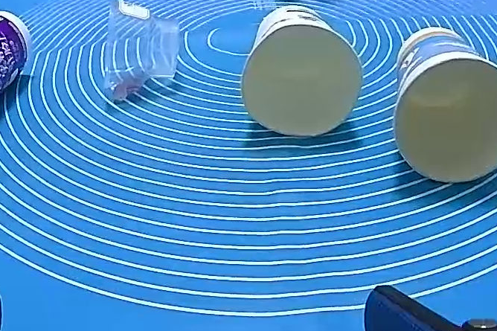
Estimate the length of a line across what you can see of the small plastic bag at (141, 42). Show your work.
Physical size ≈ 6.2 cm
Edge pixels: (133, 94), (148, 8)
Size in the image = √((148 - 133)² + (94 - 8)²) = 87 px
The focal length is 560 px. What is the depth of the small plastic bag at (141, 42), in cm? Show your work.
Depth = focal length · physical size / size in the image = 560 · 6.2 / 87 = 39.9 cm
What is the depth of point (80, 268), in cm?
26.3
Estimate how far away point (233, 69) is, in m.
0.408
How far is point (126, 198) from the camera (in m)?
0.301
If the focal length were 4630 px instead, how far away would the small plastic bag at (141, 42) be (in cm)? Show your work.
Depth = focal length · physical size / size in the image = 4630 · 6.2 / 87 = 330.0 cm
